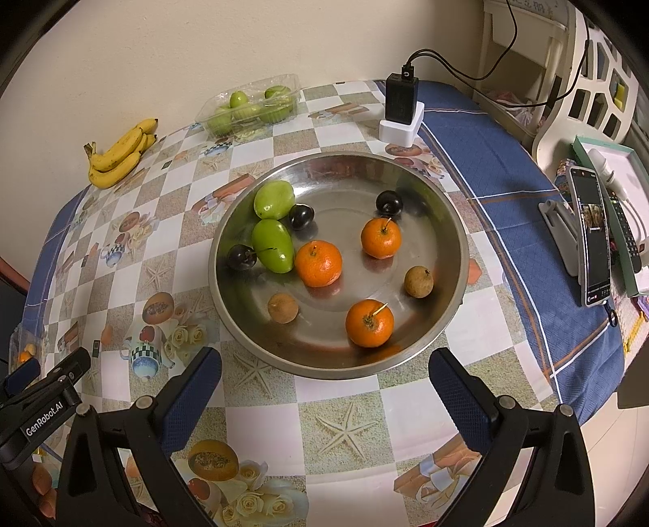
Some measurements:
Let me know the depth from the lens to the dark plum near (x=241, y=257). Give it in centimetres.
21 cm

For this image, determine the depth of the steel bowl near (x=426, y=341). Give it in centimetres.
16 cm

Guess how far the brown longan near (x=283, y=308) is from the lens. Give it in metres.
0.20 m

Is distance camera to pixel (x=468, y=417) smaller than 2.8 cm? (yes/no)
no

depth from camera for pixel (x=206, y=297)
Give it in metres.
0.23 m

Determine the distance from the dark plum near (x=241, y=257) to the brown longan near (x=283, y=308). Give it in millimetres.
61 mm

